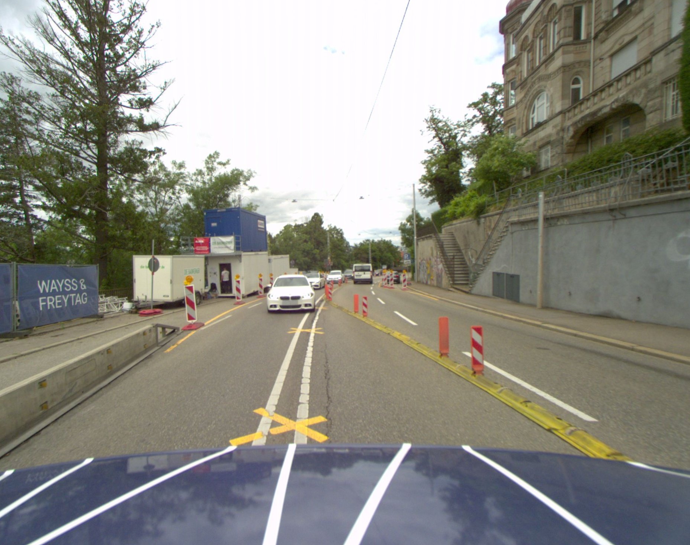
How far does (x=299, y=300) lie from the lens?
13.2m

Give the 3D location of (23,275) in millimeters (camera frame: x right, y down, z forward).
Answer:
(-8742, 77, 7937)

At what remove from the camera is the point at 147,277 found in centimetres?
1378

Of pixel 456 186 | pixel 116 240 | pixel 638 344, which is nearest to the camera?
pixel 638 344

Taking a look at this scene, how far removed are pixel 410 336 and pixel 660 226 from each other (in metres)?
5.81

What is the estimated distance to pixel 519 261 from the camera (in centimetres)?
1427

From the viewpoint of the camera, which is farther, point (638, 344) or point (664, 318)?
point (664, 318)

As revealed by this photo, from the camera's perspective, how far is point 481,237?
21.6m

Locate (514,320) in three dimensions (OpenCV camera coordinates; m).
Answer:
(4.86, 1.43, 10.92)

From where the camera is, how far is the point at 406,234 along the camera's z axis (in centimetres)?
4318

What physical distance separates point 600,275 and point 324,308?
920 centimetres

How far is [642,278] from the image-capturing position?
9076 millimetres

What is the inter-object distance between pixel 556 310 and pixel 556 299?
0.38 meters

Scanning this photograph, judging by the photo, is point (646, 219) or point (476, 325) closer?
point (646, 219)

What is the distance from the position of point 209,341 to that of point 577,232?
1077cm

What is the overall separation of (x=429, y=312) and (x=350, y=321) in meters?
3.78

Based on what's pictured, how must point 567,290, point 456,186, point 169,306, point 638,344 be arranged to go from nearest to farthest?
point 638,344 → point 567,290 → point 169,306 → point 456,186

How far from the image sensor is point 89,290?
10637 millimetres

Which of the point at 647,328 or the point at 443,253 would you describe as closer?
the point at 647,328

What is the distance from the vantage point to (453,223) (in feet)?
92.4

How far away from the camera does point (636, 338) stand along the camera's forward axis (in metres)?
8.12

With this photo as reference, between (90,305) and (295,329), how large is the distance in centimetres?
753

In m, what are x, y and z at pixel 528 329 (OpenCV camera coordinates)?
(4.78, 1.55, 9.96)
